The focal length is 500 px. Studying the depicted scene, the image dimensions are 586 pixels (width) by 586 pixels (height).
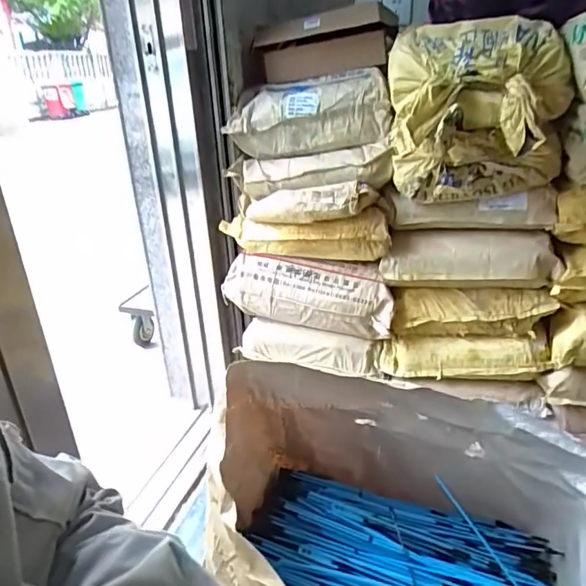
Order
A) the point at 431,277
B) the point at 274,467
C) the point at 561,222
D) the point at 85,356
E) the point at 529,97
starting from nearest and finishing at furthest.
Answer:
the point at 274,467
the point at 529,97
the point at 561,222
the point at 431,277
the point at 85,356

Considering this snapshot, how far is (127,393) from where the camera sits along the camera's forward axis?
2.133 meters

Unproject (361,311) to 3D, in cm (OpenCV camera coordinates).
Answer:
(17.7, 4.9, 130.1)

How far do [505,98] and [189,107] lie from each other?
0.726m

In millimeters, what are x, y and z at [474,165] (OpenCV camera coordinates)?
(391, -273, 1082)

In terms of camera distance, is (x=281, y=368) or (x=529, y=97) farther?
(x=529, y=97)

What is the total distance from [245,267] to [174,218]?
10.64 inches

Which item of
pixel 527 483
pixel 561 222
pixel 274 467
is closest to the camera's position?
pixel 527 483

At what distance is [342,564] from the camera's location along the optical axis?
538mm

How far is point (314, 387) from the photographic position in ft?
2.043

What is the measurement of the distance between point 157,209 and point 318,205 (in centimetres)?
47.0

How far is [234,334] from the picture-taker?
1.490m

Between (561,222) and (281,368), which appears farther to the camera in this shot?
(561,222)

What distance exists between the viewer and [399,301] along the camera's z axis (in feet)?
4.244

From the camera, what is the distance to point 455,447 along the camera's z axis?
615mm

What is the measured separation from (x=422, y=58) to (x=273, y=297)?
0.679m

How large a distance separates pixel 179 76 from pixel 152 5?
0.157 m

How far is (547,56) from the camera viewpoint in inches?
39.86

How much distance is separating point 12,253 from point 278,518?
0.588 meters

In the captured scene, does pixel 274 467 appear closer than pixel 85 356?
Yes

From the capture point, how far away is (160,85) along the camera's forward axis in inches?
48.89

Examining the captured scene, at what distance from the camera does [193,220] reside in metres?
1.390

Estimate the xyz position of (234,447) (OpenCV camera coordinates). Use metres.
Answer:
(-0.076, 0.201, 0.656)
